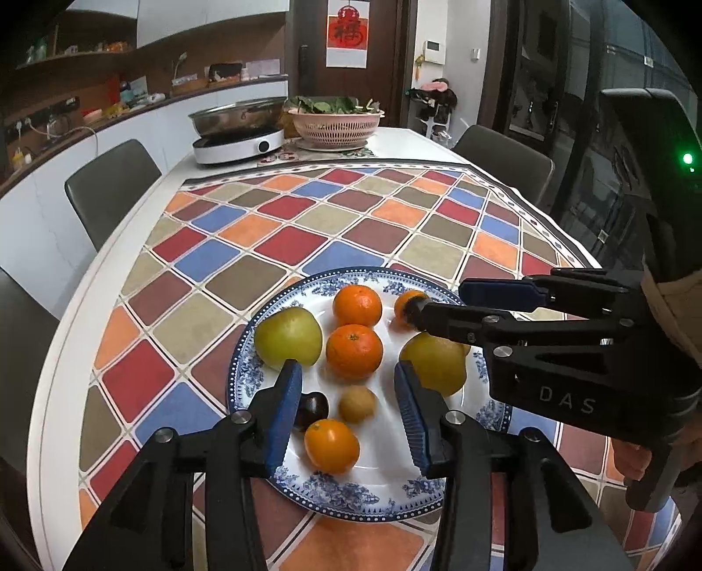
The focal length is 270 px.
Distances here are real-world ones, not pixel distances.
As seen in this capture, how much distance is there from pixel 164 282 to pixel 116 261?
0.14 meters

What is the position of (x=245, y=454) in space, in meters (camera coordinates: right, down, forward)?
(-0.030, 0.046, 0.066)

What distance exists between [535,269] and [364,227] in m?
0.25

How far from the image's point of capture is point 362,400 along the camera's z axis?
0.545 feet

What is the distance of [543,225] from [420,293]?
397mm

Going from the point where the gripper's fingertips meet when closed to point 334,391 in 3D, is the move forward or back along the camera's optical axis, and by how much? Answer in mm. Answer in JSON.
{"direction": "forward", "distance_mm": 57}

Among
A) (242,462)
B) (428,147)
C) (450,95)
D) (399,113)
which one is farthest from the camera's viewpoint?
(399,113)

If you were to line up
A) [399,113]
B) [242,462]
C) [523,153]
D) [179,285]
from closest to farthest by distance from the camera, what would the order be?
[242,462] → [179,285] → [523,153] → [399,113]

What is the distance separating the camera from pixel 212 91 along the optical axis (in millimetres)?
1152

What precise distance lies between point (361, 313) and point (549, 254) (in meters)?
0.35

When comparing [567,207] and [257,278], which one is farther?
[567,207]

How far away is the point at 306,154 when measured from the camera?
0.59 metres

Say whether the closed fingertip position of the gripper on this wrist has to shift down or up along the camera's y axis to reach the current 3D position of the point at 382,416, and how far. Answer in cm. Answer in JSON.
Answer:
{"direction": "down", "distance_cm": 4.7}

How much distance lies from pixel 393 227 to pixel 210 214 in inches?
11.18

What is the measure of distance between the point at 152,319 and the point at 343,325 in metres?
0.20

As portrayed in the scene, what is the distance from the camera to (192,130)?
127.5 centimetres

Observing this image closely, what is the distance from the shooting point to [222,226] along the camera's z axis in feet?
1.13

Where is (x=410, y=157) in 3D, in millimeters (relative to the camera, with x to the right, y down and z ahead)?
(160, -362, 612)

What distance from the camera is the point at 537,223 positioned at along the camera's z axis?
0.41 meters

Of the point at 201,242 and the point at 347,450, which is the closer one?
the point at 347,450

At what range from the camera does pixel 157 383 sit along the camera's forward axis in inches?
7.05

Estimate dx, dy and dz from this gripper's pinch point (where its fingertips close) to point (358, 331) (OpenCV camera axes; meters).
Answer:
(0.007, -0.012, 0.058)

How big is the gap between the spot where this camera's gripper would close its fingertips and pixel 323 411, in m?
0.05

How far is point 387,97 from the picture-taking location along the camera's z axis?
71.09 inches

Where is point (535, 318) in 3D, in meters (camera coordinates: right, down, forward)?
(0.207, 0.021, 0.245)

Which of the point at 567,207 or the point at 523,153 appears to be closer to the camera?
the point at 523,153

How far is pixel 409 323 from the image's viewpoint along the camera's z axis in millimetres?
216
